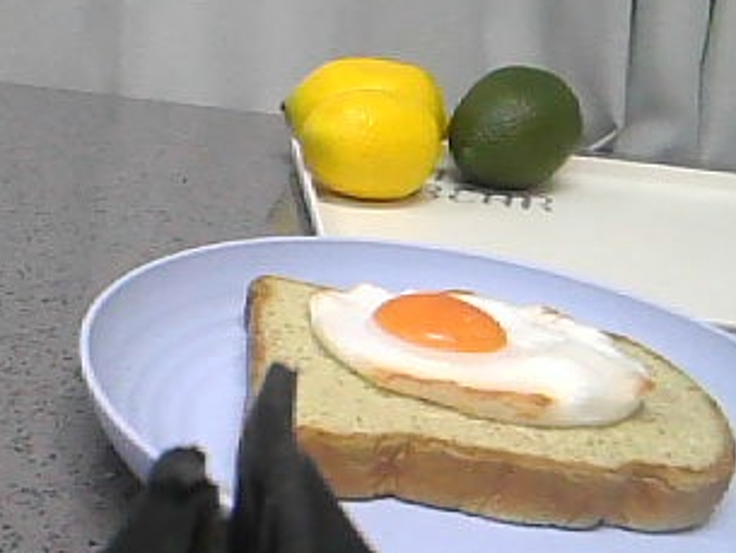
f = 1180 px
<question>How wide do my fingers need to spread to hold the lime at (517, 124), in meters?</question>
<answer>0.075 m</answer>
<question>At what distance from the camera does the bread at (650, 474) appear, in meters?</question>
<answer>0.313 m</answer>
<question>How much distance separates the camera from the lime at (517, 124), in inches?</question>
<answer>24.8 in</answer>
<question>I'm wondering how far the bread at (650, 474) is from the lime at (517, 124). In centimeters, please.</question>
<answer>34.5 cm</answer>
